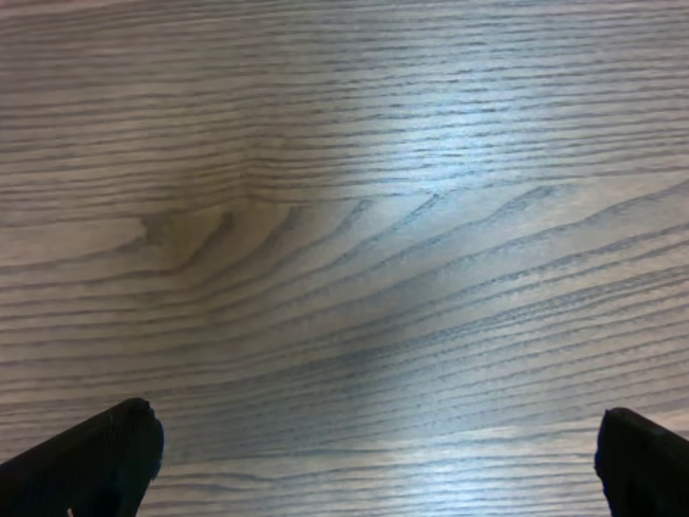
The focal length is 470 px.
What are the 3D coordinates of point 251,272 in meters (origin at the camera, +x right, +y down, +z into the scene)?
(-0.042, 0.006, 0.219)

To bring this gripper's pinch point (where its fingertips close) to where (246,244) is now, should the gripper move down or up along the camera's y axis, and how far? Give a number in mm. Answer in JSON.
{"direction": "up", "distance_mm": 40}

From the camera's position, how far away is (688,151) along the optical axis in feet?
0.67

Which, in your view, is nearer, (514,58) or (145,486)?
(145,486)

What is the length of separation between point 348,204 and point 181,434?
13.8cm

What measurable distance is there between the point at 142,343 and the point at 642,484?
20.8cm

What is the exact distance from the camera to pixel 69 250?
0.717 ft

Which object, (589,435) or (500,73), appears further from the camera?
(589,435)

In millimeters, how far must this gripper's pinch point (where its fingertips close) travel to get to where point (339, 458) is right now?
154

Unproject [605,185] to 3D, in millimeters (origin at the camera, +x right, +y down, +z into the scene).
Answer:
(122, -34, 209)

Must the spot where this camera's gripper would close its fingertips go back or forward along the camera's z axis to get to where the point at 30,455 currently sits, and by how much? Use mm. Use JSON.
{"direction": "back", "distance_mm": 25}

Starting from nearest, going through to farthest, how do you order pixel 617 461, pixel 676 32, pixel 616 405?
pixel 617 461
pixel 676 32
pixel 616 405

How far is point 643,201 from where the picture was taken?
8.24 inches

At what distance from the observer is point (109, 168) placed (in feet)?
0.70

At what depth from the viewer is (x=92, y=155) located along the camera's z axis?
0.21 m

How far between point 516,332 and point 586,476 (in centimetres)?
9.0

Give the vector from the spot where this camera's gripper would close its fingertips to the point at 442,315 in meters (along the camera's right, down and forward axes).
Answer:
(0.041, -0.007, 0.125)

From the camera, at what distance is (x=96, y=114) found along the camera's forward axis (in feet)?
0.68

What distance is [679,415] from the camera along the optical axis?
227mm

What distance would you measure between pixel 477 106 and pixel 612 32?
0.07 m

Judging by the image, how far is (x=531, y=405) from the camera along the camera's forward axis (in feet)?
0.75

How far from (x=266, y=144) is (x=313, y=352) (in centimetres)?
9.9

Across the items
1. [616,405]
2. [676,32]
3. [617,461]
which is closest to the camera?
[617,461]

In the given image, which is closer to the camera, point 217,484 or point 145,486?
point 145,486

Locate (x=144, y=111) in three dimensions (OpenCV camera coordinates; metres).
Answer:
(-0.086, -0.064, 0.208)

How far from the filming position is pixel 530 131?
0.20 metres

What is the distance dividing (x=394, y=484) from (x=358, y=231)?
0.13 meters
